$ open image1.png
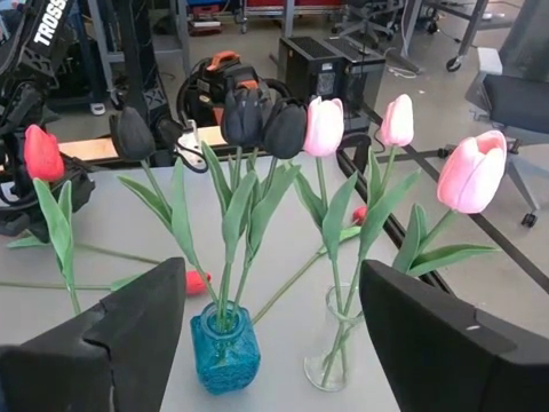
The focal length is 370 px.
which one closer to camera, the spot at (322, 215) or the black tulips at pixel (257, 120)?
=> the black tulips at pixel (257, 120)
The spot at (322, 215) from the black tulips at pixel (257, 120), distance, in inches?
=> roughly 4.4 inches
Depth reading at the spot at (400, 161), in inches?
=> roughly 92.4 inches
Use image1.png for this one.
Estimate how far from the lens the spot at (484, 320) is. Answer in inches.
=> roughly 2.9 inches
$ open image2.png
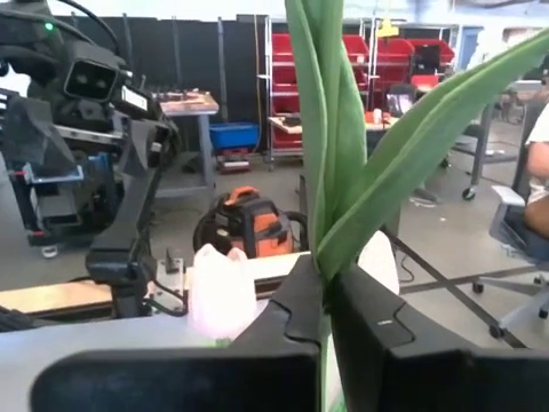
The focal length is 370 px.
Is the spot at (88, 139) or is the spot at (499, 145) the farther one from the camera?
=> the spot at (499, 145)
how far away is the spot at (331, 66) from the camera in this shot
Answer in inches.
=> roughly 3.7 inches
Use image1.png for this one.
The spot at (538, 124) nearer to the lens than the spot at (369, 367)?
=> no
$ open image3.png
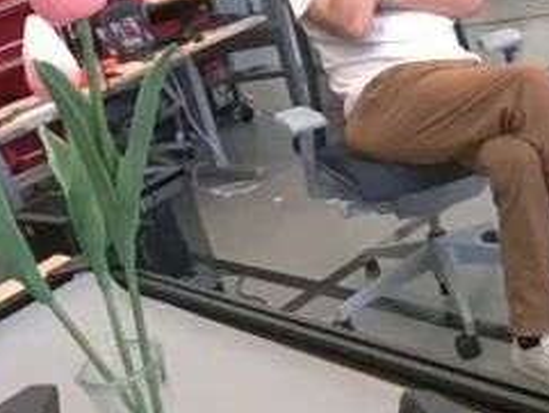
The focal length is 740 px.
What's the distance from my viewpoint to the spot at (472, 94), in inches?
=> roughly 66.4 inches
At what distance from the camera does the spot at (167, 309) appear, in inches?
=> roughly 28.6 inches
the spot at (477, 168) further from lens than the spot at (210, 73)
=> no
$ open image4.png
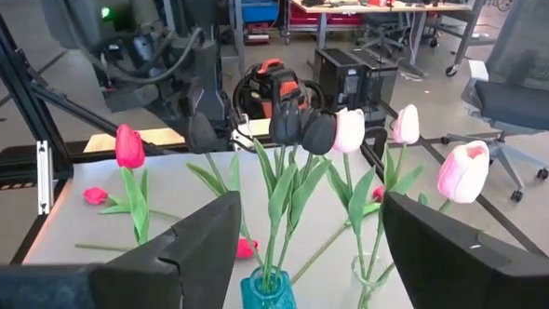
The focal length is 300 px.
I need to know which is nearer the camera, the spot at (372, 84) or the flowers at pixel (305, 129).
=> the flowers at pixel (305, 129)
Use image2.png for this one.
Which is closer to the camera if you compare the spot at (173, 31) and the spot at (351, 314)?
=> the spot at (351, 314)
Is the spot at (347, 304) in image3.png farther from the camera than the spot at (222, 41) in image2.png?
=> no
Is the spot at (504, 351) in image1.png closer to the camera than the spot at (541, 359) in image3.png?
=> yes
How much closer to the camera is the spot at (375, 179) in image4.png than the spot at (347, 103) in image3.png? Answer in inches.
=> 44.9 inches
